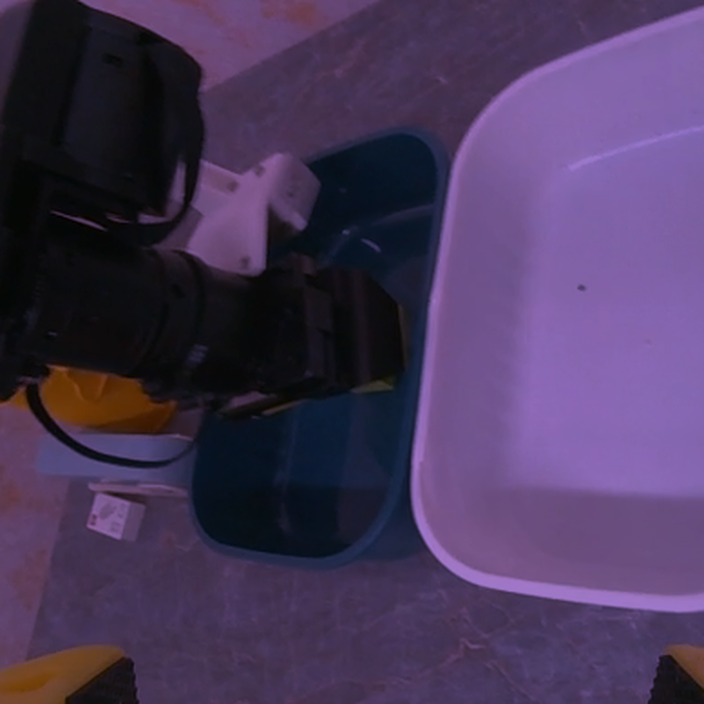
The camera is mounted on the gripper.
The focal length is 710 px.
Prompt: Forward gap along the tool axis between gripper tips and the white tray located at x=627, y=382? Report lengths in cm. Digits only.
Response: 23.8

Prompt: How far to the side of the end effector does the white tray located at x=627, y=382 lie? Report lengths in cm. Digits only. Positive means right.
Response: 11.2

